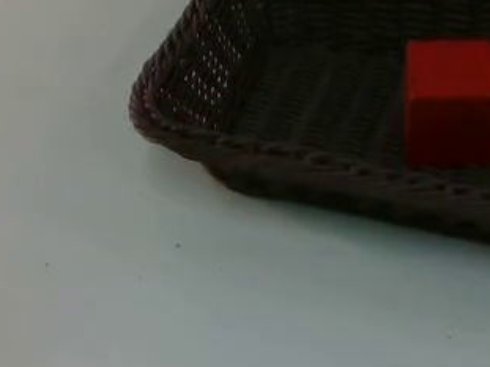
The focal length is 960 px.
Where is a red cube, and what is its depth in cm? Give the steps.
Pixel: (452, 76)
Edges: (452, 40), (452, 166)
Span in pixels = 166 − 40 = 126 px
True span ≈ 6.9 cm
Depth = focal length × true span ÷ span in pixels = 960 × 6.9 ÷ 126 = 52.6 cm
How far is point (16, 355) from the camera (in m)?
0.486
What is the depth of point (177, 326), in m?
0.492
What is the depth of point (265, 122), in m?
0.573
